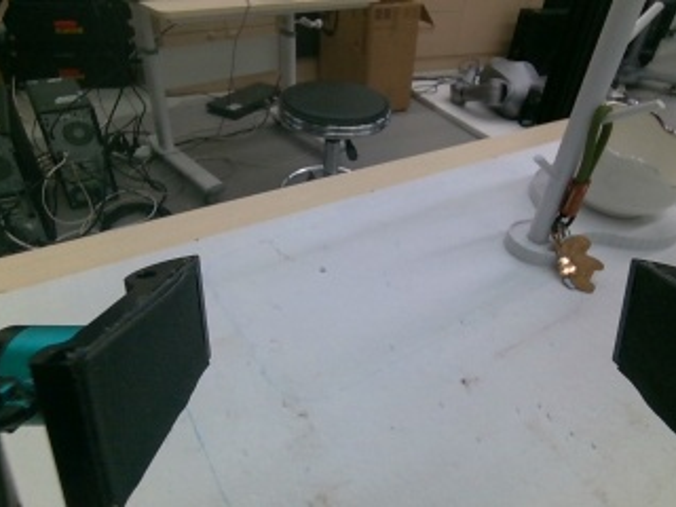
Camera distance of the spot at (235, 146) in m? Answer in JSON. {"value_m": 2.04}
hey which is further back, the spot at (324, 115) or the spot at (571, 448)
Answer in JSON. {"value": "spot at (324, 115)"}
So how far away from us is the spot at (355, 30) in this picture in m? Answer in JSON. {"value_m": 2.27}
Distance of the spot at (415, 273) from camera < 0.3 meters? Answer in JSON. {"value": false}
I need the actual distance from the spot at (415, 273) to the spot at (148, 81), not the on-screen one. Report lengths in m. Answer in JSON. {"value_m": 1.63}
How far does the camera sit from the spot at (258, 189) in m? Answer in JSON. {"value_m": 1.77}
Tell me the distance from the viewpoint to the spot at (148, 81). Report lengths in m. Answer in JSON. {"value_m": 1.71}
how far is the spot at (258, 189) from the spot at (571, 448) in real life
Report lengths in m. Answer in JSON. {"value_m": 1.60}
